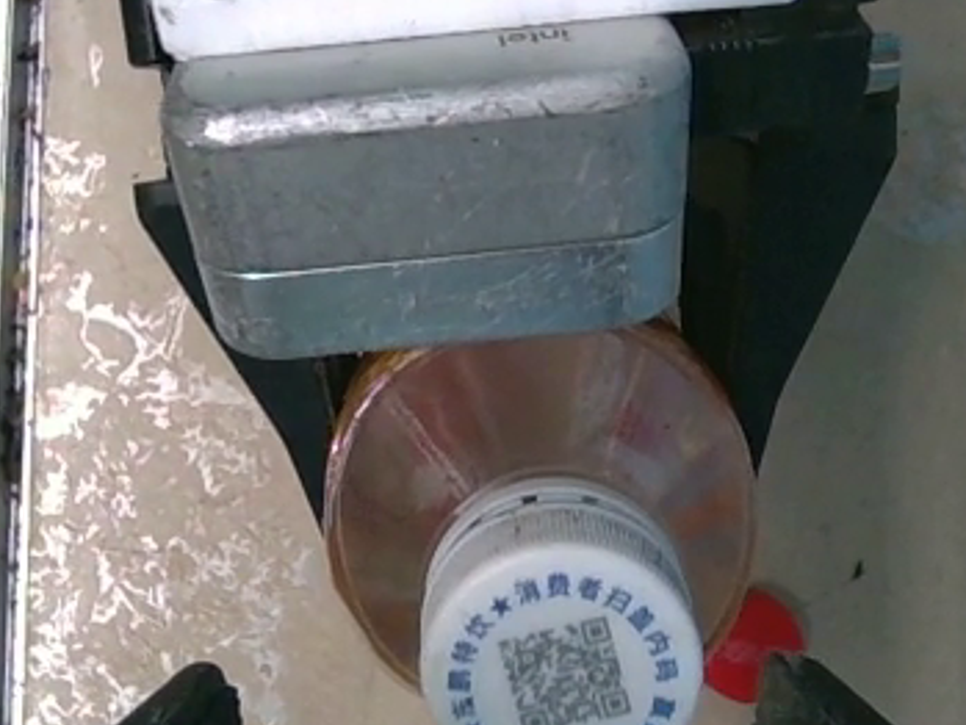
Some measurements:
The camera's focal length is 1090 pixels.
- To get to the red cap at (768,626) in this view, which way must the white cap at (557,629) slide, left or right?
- Right.
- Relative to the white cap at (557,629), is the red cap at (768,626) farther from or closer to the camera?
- Farther.
